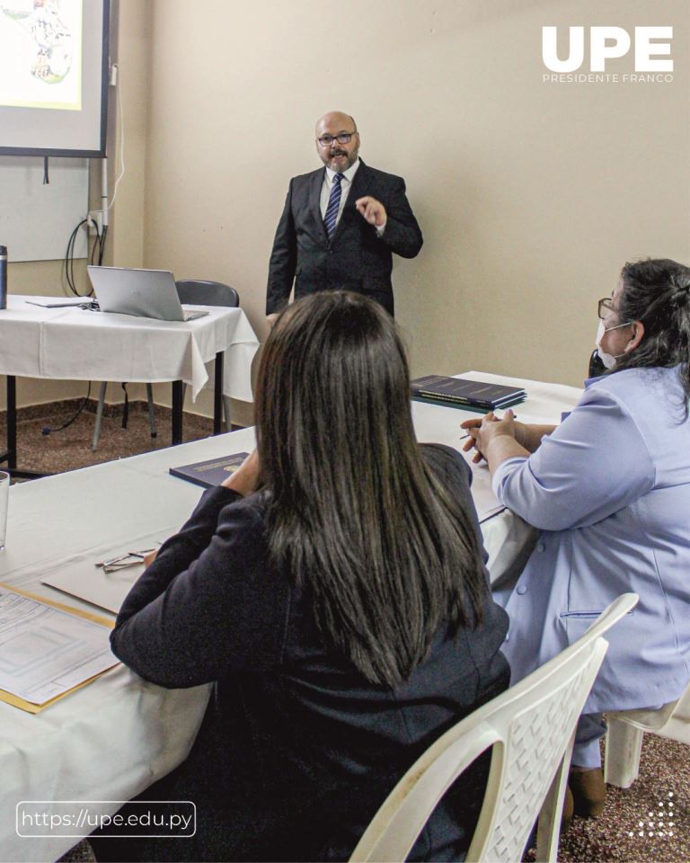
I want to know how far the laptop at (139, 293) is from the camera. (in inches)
I'd estimate 178.0 inches.

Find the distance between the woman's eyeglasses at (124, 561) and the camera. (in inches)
The depth is 110.6 inches.

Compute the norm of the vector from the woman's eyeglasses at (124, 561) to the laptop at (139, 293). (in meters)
Close to 1.891 meters.

